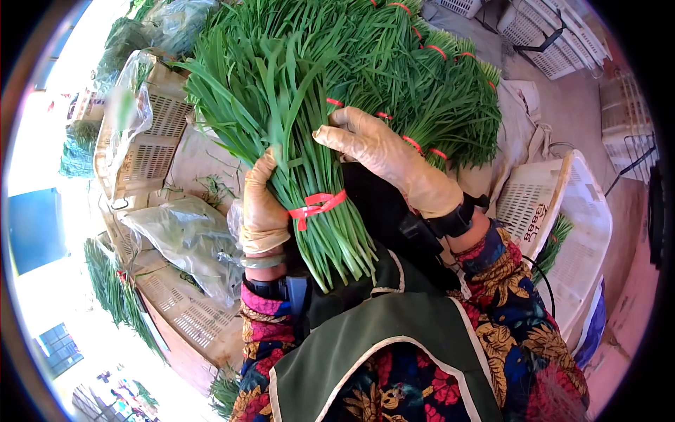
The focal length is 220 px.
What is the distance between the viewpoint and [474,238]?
227 millimetres

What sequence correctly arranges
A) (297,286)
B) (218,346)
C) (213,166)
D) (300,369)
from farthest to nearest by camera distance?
(213,166) > (218,346) > (297,286) > (300,369)

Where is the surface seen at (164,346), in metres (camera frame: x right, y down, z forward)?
(-0.769, 0.586, 0.598)

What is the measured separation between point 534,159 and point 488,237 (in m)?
0.839

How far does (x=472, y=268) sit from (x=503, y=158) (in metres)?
0.633

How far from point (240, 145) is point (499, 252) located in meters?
0.347

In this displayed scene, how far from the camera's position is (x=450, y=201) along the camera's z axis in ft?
0.706

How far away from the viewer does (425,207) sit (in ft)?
0.780

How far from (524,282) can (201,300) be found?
3.459ft

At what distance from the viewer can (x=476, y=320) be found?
0.550 feet

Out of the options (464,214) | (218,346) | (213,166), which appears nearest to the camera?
(464,214)

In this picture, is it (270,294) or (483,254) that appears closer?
(483,254)

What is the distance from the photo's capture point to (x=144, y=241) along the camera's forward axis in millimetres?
723

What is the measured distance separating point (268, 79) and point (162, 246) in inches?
31.93

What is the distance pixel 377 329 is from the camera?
0.165 m

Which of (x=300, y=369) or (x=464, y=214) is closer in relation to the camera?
(x=300, y=369)

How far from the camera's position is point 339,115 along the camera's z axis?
0.256 metres

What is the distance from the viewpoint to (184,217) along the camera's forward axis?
2.400ft

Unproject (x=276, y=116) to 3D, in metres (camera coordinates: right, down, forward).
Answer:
(-0.068, -0.113, 0.219)

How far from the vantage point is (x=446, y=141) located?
0.600 meters

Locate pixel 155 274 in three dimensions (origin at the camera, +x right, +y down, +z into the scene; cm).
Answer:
(-82.6, 26.8, 70.1)

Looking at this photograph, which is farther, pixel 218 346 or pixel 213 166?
pixel 213 166

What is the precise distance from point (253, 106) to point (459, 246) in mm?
309
